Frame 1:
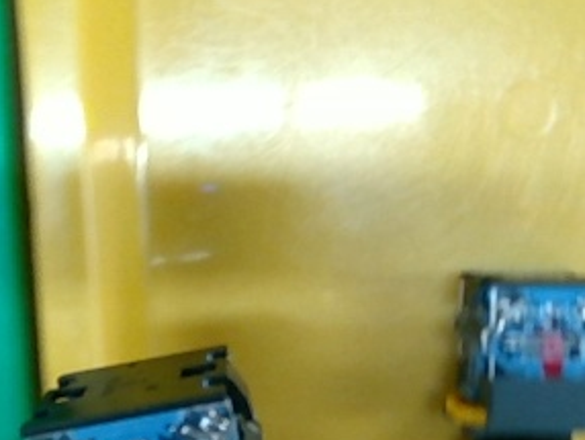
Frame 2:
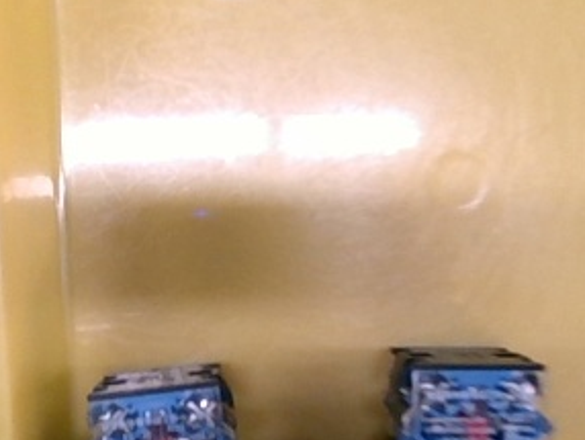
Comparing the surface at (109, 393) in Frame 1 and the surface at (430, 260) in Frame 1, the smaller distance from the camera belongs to the surface at (109, 393) in Frame 1.
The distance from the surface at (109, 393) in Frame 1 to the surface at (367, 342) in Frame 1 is 0.11 meters.
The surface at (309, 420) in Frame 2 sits 0.22 meters from the camera.
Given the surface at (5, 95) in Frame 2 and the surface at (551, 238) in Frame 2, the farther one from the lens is the surface at (551, 238) in Frame 2.
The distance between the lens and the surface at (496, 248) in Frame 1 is 0.23 meters.
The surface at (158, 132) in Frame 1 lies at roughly 0.22 meters from the camera.
